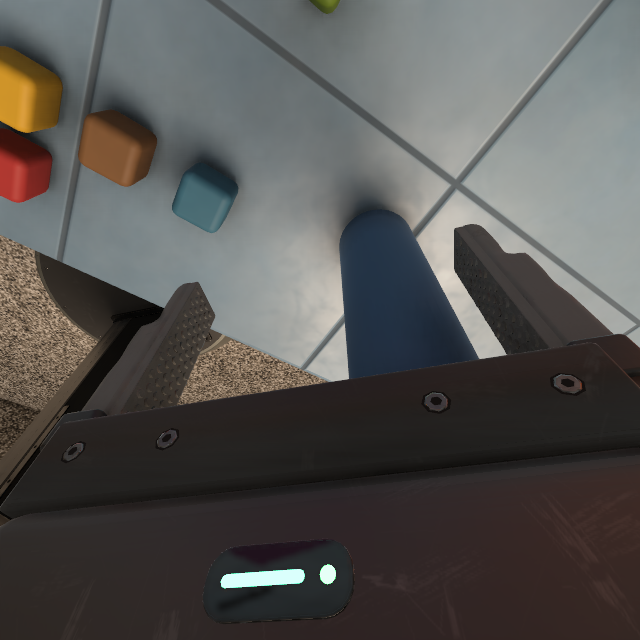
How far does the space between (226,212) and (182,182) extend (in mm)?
32

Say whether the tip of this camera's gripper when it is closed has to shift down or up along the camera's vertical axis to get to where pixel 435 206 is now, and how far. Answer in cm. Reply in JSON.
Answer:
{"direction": "up", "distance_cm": 6.7}

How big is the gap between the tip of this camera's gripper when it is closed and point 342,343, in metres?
0.198

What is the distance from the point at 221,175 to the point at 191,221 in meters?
0.039

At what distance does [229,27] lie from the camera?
0.201 meters

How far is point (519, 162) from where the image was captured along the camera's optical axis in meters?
0.242

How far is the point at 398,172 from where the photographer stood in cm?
24.7

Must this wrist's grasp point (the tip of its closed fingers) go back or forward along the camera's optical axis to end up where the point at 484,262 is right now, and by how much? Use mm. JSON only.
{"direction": "back", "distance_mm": 39}

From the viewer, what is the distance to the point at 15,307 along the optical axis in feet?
3.957

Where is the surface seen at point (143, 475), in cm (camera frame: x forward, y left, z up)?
(6.0, 3.1, -2.7)

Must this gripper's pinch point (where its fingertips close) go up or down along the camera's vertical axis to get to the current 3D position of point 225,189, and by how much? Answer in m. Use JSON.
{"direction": "up", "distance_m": 0.067}

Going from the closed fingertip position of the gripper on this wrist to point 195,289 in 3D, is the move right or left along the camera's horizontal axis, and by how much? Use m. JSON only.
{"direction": "left", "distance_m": 0.056}

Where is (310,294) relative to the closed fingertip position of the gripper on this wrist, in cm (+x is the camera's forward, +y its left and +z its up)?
(15.9, 1.0, 0.3)

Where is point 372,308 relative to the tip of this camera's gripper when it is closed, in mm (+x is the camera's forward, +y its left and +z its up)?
(15, -24, -14)

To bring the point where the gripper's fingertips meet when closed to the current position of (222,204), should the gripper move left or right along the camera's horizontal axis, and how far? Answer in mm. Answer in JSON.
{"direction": "left", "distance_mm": 67}

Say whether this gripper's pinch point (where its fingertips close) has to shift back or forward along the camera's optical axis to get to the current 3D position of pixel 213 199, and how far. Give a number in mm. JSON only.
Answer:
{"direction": "forward", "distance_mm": 75}

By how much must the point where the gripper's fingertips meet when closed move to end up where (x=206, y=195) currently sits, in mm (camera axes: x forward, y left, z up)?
(74, 76, 62)

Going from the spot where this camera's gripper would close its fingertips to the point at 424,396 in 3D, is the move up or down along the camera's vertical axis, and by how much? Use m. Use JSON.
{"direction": "down", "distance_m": 0.033}

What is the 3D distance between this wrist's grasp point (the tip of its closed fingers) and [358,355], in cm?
3.9

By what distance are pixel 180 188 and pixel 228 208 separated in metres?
0.032
